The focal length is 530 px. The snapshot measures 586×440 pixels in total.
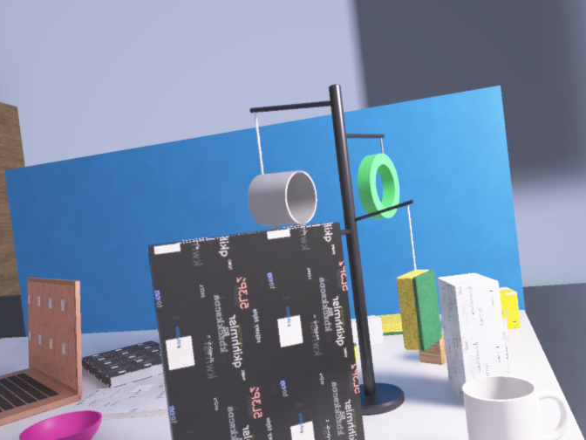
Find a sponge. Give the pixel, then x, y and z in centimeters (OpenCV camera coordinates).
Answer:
[391,324], at (22.3, 23.7, 119.2)

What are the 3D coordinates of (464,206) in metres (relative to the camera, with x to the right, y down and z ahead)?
(0.462, -0.036, 1.406)

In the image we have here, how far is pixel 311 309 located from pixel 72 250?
1.467m

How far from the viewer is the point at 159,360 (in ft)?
3.748

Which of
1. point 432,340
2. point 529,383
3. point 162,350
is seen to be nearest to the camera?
point 162,350

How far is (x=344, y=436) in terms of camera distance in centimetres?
57.8

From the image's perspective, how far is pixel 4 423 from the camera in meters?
0.926

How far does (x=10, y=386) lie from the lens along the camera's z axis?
1.125 meters

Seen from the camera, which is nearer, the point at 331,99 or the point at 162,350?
the point at 162,350

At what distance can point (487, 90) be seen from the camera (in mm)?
1371

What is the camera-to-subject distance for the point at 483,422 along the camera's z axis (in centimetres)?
55.3

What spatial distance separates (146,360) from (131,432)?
35.6 cm

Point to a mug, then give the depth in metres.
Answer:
[274, 198], 0.828 metres

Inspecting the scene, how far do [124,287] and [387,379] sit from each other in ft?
3.679

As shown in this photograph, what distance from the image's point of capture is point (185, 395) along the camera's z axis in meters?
0.528

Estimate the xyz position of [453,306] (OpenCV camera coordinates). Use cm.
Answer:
(23.1, 12.5, 75.4)

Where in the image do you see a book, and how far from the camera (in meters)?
(126, 364), 1.149 meters

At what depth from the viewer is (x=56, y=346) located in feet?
3.626

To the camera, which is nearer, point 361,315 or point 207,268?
point 207,268

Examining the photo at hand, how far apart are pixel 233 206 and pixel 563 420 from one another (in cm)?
118.2
